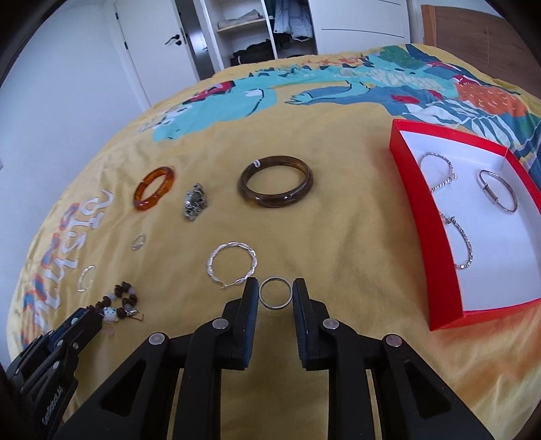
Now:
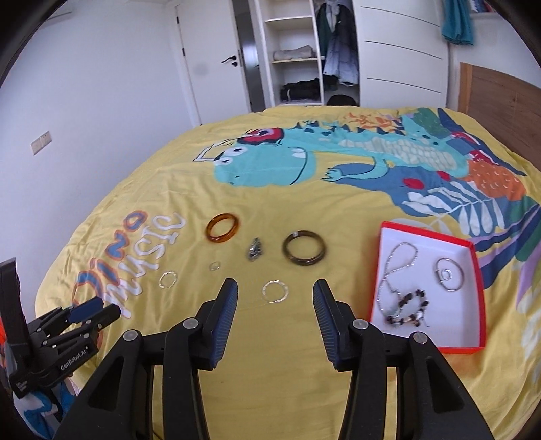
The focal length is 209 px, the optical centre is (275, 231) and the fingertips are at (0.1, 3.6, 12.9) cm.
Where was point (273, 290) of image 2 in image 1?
[227, 261]
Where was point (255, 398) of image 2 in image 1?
out of view
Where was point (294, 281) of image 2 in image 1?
[266, 236]
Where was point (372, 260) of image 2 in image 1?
[396, 178]
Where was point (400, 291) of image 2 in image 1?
[455, 218]
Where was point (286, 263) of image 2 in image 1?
[247, 210]
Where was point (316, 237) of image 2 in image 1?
[294, 162]
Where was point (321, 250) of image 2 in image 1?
[305, 177]
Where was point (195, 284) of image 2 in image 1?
[112, 277]
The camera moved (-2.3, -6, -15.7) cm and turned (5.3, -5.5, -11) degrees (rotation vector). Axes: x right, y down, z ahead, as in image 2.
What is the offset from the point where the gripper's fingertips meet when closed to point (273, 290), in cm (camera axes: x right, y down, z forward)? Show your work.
Match in image 1: (227, 261)
Lens distortion: small
With the camera's turn undone = (227, 261) rotated by (-5.3, 5.5, 11) degrees = (240, 272)
Shift in x = 240 - 273 = -33 px
Pixels from centre = 240 - 275 = -35 px
Depth = (focal length * move right - pixels from centre * move ahead) / shift = (209 * (-2.3) - (-35) * (-15.7)) / (-33) = (-480.7 - 549.5) / (-33) = -1030.2 / (-33) = 31.2 cm
Right of the camera: about -0.2 cm
Down from the camera: about 9.1 cm
From the fingertips = (right, down, depth) - fingertips = (-0.2, 9.1, 31.2) - (0.1, 3.6, 12.9) = (-0.3, 5.5, 18.3) cm
Would the fingertips close on that exact spot? no
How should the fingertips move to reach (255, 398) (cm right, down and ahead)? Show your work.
Match in image 1: out of view, so can't triangulate
Depth by eye: about 19.7 cm
Right of the camera: about -2.4 cm
Down from the camera: about 20.8 cm
From the fingertips = (right, down, depth) - fingertips = (-2.4, 20.8, 19.7) - (0.1, 3.6, 12.9) = (-2.5, 17.2, 6.8) cm
Would the fingertips close on that exact spot? no
